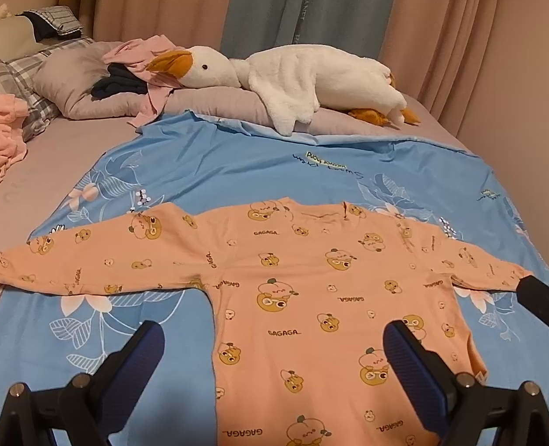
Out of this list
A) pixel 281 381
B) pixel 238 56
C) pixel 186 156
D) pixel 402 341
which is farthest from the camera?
pixel 238 56

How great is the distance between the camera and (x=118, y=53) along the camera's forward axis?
0.616m

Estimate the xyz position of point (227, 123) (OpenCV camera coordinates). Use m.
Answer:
(-0.116, -0.250, 0.636)

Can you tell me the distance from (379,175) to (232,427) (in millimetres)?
607

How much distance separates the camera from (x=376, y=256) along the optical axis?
15.02 inches

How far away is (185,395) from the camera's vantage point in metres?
0.196

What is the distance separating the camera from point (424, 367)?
71 millimetres

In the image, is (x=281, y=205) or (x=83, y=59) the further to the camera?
(x=83, y=59)

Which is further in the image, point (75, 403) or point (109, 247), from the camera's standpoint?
point (109, 247)

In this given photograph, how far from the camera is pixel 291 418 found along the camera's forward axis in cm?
19.3

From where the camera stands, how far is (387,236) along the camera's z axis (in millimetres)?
421

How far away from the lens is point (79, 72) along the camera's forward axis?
1.926 feet

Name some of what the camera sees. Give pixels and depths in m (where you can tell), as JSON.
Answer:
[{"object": "white plush goose", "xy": [289, 86], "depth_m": 0.664}, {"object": "plaid pillow", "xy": [14, 79]}, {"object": "blue quilt", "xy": [232, 158], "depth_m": 0.527}]

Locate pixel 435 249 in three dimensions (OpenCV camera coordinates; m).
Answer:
(0.292, 0.042, 0.425)

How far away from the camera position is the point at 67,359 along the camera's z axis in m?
0.187

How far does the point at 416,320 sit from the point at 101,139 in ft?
2.414

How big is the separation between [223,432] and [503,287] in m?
0.552

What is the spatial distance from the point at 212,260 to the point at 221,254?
0.59 inches
